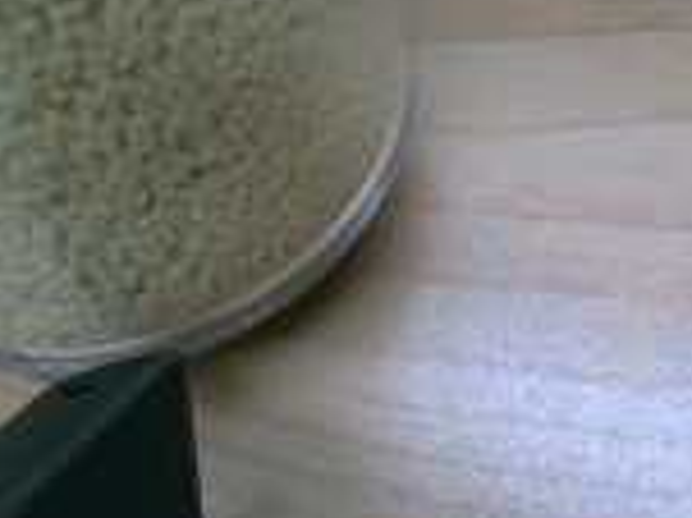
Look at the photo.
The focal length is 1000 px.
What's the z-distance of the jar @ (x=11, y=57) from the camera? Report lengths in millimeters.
56mm

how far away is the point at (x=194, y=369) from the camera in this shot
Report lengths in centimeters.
8.5cm

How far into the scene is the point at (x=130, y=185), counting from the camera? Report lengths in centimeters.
6.4cm

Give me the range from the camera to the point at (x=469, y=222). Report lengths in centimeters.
8.9cm

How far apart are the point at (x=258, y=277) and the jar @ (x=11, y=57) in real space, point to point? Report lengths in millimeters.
23mm

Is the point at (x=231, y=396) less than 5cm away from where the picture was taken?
No

